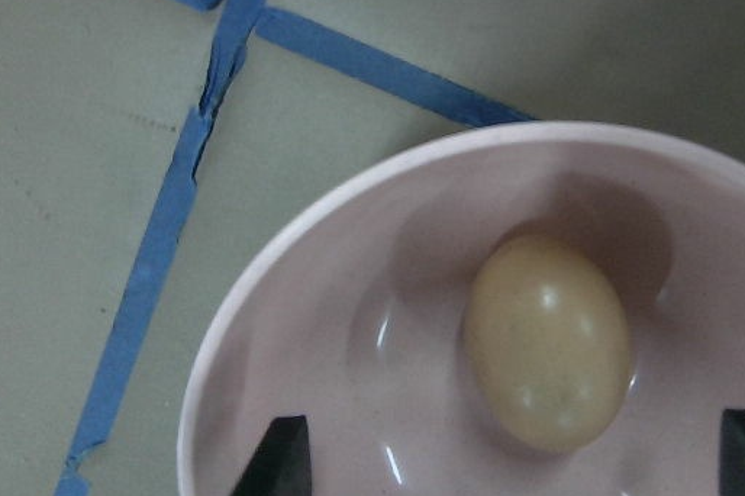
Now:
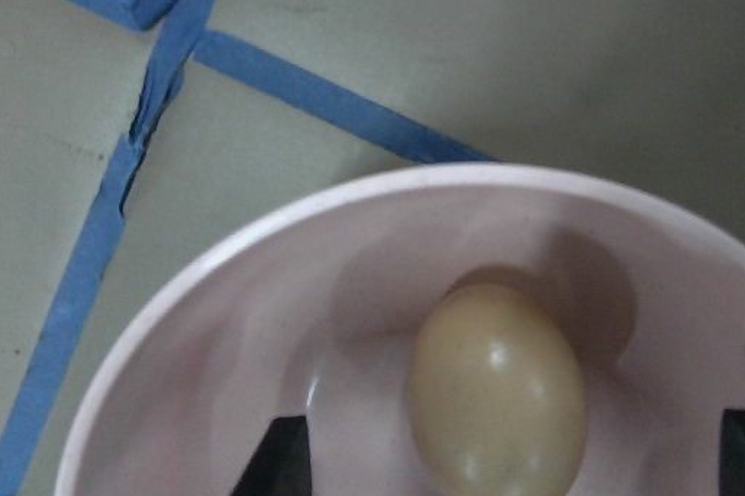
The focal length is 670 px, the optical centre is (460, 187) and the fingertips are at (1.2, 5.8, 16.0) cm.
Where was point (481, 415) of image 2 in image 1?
[537, 352]
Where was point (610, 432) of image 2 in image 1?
[650, 363]
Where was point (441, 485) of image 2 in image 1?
[501, 414]
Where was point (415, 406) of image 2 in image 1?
[475, 345]
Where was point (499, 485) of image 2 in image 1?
[554, 413]
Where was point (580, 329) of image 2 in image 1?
[622, 272]
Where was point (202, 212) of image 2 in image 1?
[267, 177]
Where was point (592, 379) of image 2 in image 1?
[633, 315]
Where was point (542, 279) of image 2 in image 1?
[586, 227]
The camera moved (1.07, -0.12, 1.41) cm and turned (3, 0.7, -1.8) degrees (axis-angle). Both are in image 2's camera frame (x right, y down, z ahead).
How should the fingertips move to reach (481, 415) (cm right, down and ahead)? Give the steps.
In image 1: (537, 352)
Lens distortion: small
Without the rotation = (537, 352) rotated by (-3, -0.7, 1.8) degrees = (524, 392)
Disparity in x = 524 - 481 = 43 px
Pixels from centre = 524 - 460 = 64 px
Depth = (focal length * move right - pixels from centre * move ahead) / disparity = (670 * 1.07 - 64 * 1.41) / 43 = (716.9 - 90.24) / 43 = 626.66 / 43 = 14.6 cm
Right of the camera = (x - centre x) * depth / focal length = (481 - 460) * 14.6 / 670 = 0.5 cm
Down from the camera = (y - centre y) * depth / focal length = (415 - 187) * 14.6 / 670 = 5.0 cm
Offset = (right, down, depth) - fingertips = (0.5, 5.0, 14.6) - (1.2, 5.8, 16.0) = (-0.7, -0.8, -1.4) cm
Is that point where the fingertips would close? maybe
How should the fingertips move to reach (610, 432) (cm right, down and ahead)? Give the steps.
In image 1: (650, 363)
Lens distortion: small
Without the rotation = (650, 363) rotated by (-3, -0.7, 1.8) degrees = (638, 406)
Disparity in x = 638 - 610 = 28 px
Pixels from centre = 638 - 460 = 178 px
Depth = (focal length * move right - pixels from centre * move ahead) / disparity = (670 * 1.07 - 178 * 1.41) / 28 = (716.9 - 250.98) / 28 = 465.92 / 28 = 16.6 cm
Right of the camera = (x - centre x) * depth / focal length = (610 - 460) * 16.6 / 670 = 3.7 cm
Down from the camera = (y - centre y) * depth / focal length = (432 - 187) * 16.6 / 670 = 6.1 cm
Offset = (right, down, depth) - fingertips = (3.7, 6.1, 16.6) - (1.2, 5.8, 16.0) = (2.5, 0.3, 0.6) cm
Is that point where the fingertips would close? maybe
